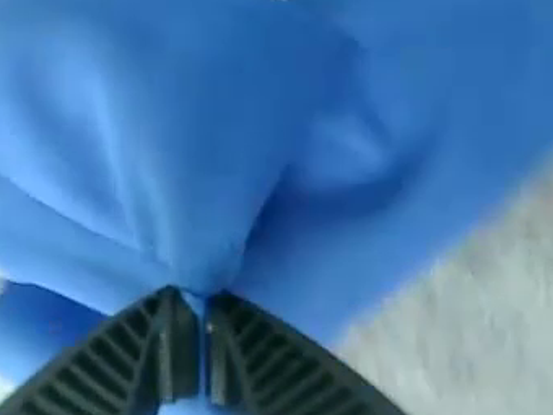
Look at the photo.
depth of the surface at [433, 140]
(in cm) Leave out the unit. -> 20.6
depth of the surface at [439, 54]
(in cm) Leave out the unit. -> 20.5
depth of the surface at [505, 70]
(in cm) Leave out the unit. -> 20.8
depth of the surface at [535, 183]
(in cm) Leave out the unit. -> 23.9
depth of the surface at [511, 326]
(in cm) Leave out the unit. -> 25.1
